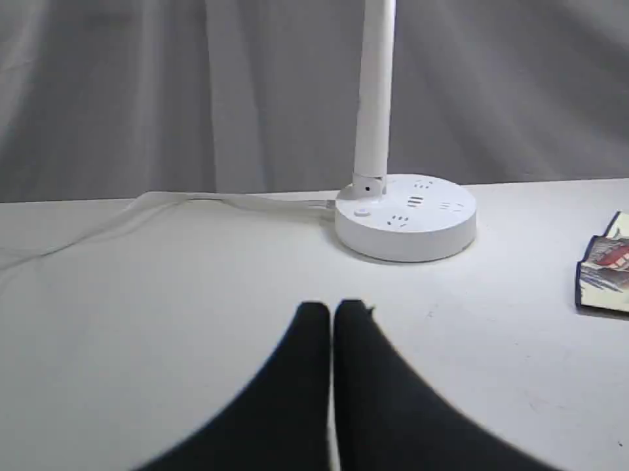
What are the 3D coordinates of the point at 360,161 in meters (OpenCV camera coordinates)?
(0.046, -0.074, 0.586)

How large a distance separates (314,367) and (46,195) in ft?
5.06

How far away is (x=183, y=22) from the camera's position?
1284 millimetres

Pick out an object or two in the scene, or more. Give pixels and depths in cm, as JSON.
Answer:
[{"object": "lamp", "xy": [404, 216], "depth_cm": 56.3}]

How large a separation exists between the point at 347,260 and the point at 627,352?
24.0 centimetres

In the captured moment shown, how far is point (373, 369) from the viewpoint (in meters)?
0.09

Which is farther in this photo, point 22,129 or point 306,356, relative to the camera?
point 22,129

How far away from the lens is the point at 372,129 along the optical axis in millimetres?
566

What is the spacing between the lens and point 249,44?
1.29m

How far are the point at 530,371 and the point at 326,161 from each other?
3.325 feet

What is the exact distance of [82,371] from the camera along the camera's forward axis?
43.8cm

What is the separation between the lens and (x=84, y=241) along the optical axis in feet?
2.02

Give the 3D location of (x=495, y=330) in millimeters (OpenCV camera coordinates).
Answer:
(139, 73, 457)

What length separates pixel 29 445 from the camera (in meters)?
0.38

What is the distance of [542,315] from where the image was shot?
47.1 cm

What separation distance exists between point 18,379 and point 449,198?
0.41 m

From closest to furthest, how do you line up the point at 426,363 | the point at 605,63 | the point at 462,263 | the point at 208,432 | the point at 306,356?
the point at 208,432 → the point at 306,356 → the point at 426,363 → the point at 462,263 → the point at 605,63

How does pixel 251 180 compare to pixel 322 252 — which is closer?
pixel 322 252
